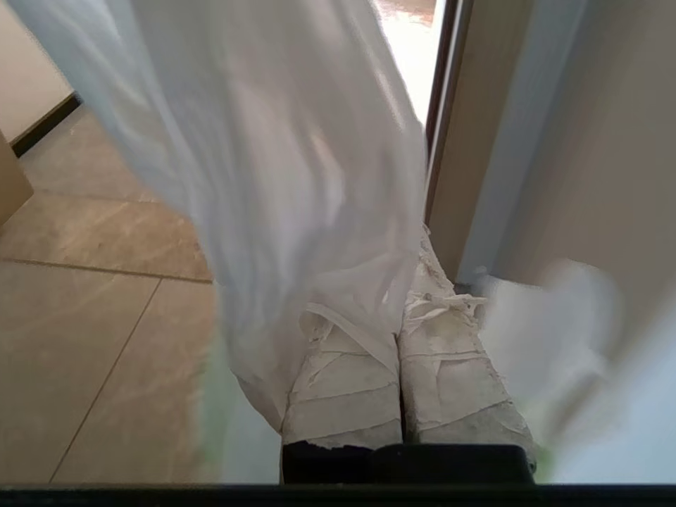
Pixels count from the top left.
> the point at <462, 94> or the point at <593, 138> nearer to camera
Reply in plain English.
Comparing the point at <462, 94> and the point at <593, 138>, the smaller distance from the camera belongs to the point at <593, 138>.
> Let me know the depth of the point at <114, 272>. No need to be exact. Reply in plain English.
Seen from the camera, the point at <114, 272> lies at a depth of 1002 mm.
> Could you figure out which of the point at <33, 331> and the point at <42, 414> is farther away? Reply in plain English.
Seen from the camera, of the point at <33, 331> and the point at <42, 414> the further one is the point at <33, 331>.
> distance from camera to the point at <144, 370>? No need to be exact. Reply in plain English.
From the lens, the point at <144, 370> is about 829 mm away.
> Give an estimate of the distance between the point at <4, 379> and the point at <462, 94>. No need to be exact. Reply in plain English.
The Euclidean distance from the point at <4, 379> to the point at <462, 94> measures 905 mm.
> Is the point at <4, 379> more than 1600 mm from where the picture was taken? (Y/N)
N.
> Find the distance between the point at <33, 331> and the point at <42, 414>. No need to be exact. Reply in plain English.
Going straight from the point at <33, 331> to the point at <42, 414> covers 195 mm.
